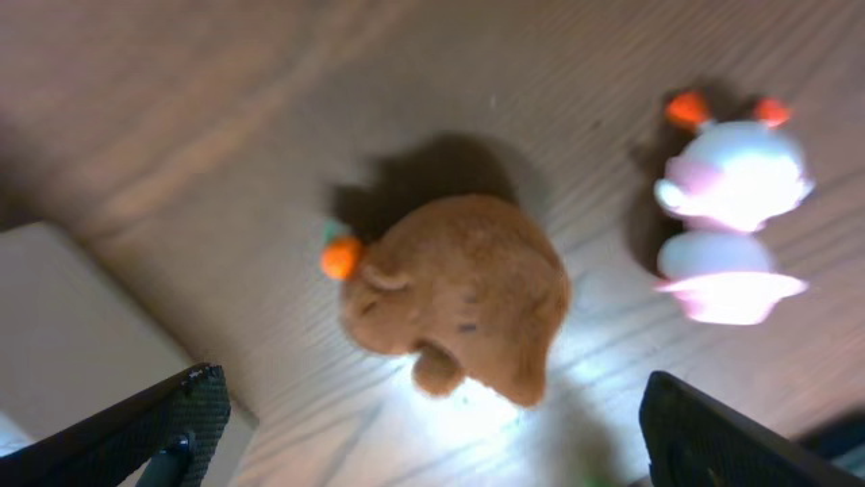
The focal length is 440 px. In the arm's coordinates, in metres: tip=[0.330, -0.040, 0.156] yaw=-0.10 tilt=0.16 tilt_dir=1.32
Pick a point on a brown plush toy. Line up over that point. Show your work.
Brown plush toy: at (457, 284)
Spot straight below the gripper: (424, 255)
Gap right in the image ~ 0.014 m
Gap up in the image ~ -0.011 m
Image right, in the arm's axes = (cos(yaw), sin(yaw)) = (cos(-0.10), sin(-0.10)) = (0.995, -0.100)
Image up, in the arm's axes = (-sin(yaw), cos(yaw)) = (0.100, 0.995)
Move = gap right * image right + gap up * image up = 0.014 * (0.995, -0.100) + (-0.011) * (0.100, 0.995) = (0.013, -0.012) m
Goal = tip + move = (0.330, -0.040) + (0.013, -0.012) = (0.343, -0.052) m
Length of the move = sqrt(0.013**2 + (-0.012)**2) = 0.018 m
Lined up already (within 0.02 m)? 0.018 < 0.02, so yes
